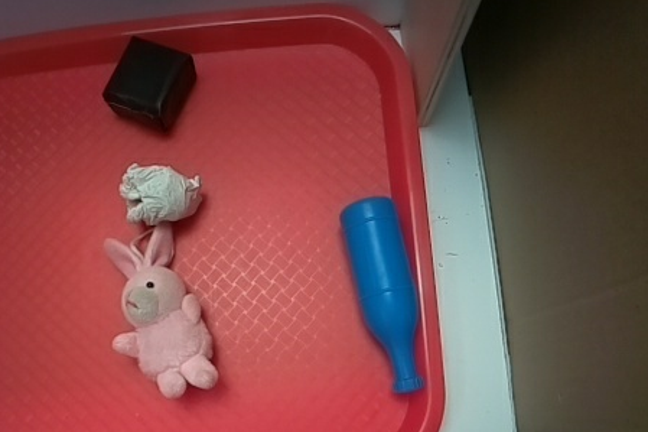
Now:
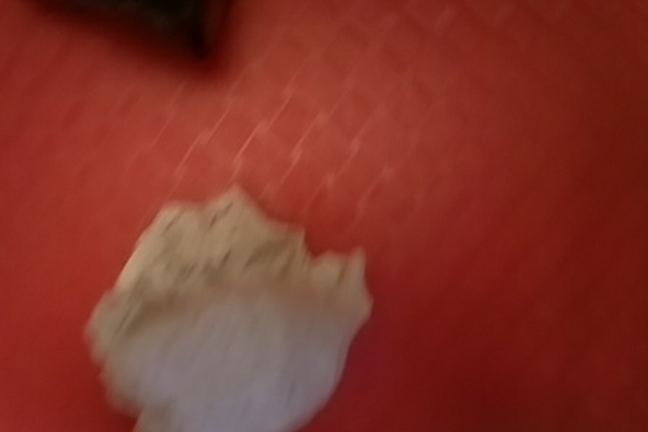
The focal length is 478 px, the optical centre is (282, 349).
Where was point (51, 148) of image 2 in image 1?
[104, 157]
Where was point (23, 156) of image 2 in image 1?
[95, 159]
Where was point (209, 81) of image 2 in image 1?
[158, 143]
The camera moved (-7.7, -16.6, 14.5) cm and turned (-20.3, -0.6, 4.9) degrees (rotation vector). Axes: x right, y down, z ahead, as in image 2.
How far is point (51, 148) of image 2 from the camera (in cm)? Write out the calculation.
Same point in image 1: (104, 157)
Lens distortion: too large to triangulate
Depth ≈ 9.5 cm
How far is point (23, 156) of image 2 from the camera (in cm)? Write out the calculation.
Same point in image 1: (95, 159)
Lens distortion: too large to triangulate
Depth ≈ 9.5 cm
